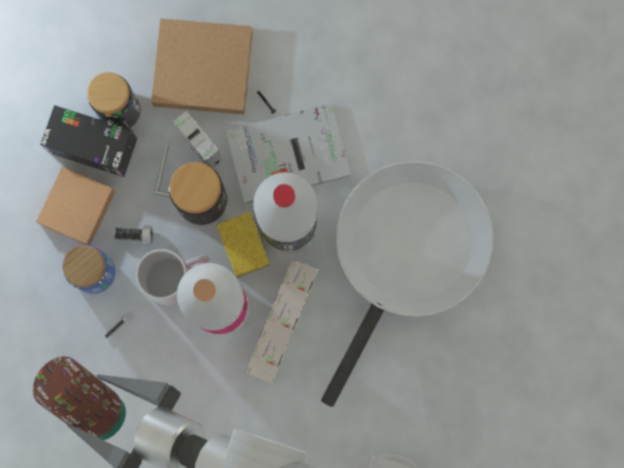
Judging by eye, the mug located at (164,274) is 2.08 m from the camera.
Checking the jar located at (79,398) against the bolt located at (136,234), the farther from the camera turns out to be the bolt.
The camera is separated from the box located at (198,139) by 2.02 m.
From the box located at (198,139) to the jar located at (79,398) it is 0.48 m.
From the viewpoint of this photo, the point at (61,224) is 2.06 m away.
The distance from the camera to the point at (222,229) is 2.06 m.
